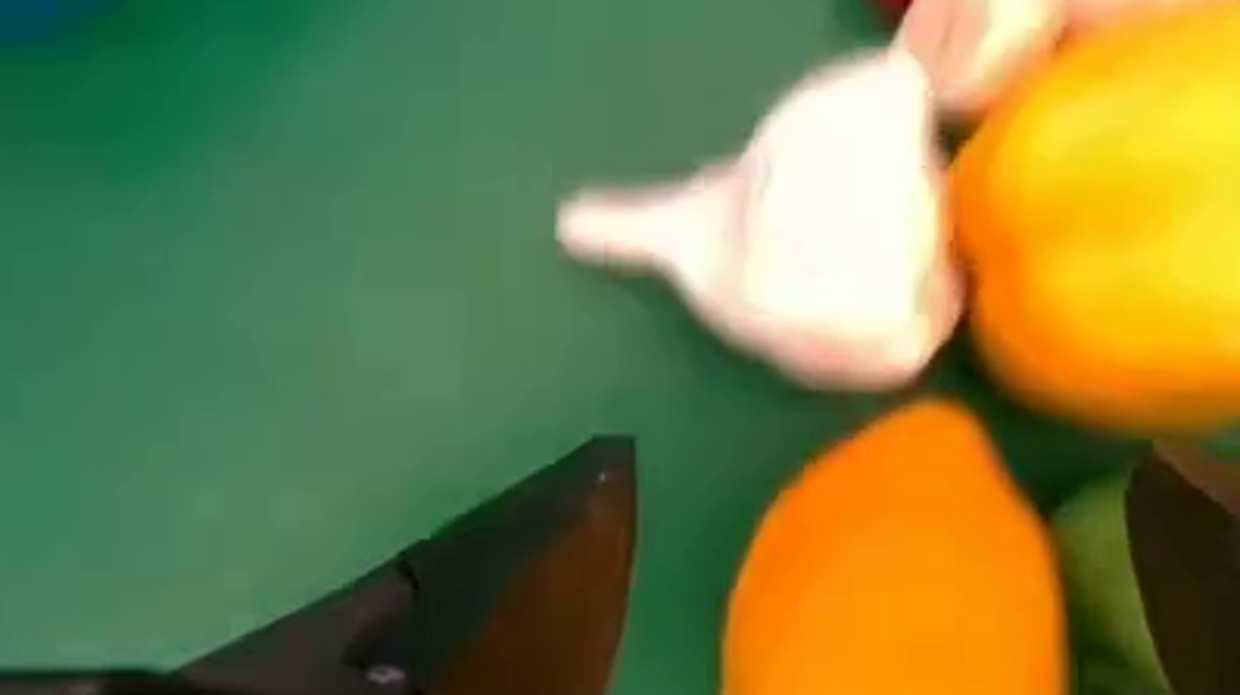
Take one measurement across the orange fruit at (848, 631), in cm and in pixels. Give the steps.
Real size ≈ 5.3 cm
Endpoints: (724, 631), (1067, 631)
Size in the image = 1067 − 724 = 343 px
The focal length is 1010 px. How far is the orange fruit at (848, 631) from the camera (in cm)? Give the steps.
Distance = focal length × real size / size in the image = 1010 × 5.3 / 343 = 15.6 cm
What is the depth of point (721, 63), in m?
0.212
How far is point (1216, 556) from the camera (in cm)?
8.4
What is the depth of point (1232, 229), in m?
0.155
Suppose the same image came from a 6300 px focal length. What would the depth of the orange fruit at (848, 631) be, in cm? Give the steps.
Distance = focal length × real size / size in the image = 6300 × 5.3 / 343 = 97.3 cm
